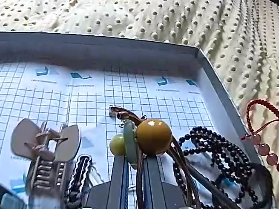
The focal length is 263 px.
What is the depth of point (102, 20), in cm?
37.9
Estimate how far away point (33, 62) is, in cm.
30.3
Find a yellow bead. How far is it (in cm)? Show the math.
Position in the image: (154, 136)
Endpoints: (149, 118), (159, 154)
Size in the image = sqrt((159 - 149)**2 + (154 - 118)**2) = 37 px
True size ~ 1.7 cm
Depth = focal length * true size / size in the image = 263 * 1.7 / 37 = 12.1 cm
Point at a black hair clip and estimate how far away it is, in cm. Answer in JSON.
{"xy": [78, 178], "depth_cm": 20.2}
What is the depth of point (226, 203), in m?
0.174
